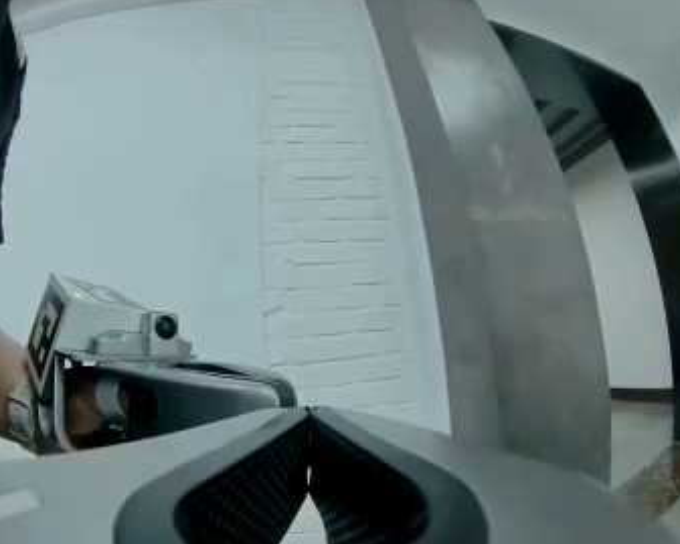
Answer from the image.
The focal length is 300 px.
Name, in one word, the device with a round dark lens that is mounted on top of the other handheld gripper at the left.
Camera
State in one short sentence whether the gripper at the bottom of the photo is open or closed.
The gripper is closed, with its fingertips touching.
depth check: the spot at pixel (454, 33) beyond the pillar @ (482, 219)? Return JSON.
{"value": true}
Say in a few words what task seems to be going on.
Holding up a handheld gripper device
